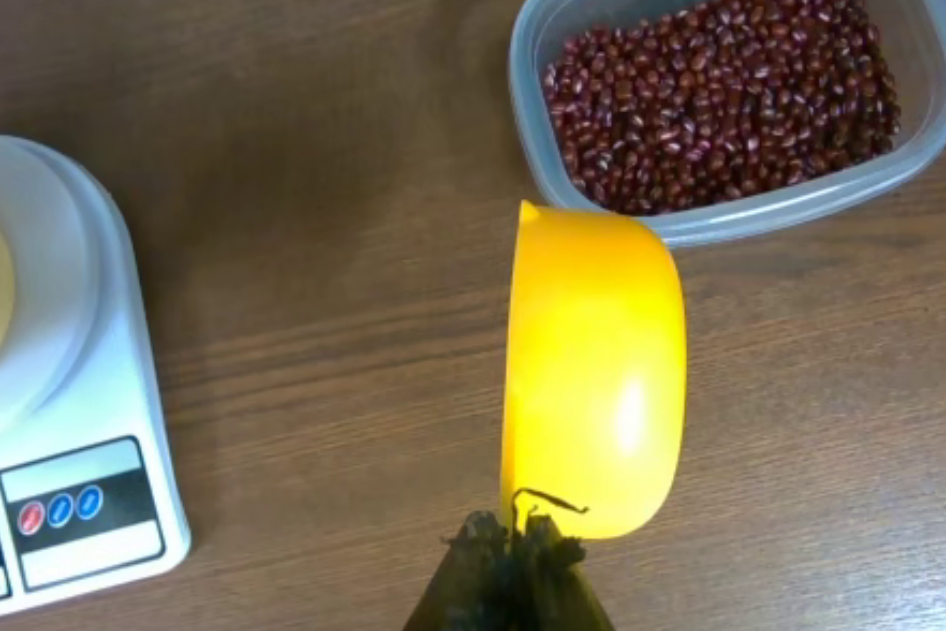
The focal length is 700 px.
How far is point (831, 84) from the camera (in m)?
0.279
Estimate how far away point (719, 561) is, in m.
0.297
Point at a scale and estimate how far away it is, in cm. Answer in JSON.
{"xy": [11, 511], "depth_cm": 30.8}
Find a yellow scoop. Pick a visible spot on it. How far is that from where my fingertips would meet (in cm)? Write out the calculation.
Where the fingertips would meet: at (516, 549), depth ≈ 9.5 cm
Yellow scoop: at (597, 312), depth ≈ 10.1 cm
Forward = object depth − fingertip depth = 10.1 − 9.5 = 0.6 cm
Right of the fingertips ≈ 1.2 cm
Down from the fingertips ≈ -3.2 cm
Distance = √(forward² + right² + down²) = √(0.6² + 1.2² + (-3.2)²) = 3.5 cm
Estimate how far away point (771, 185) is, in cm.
27.6
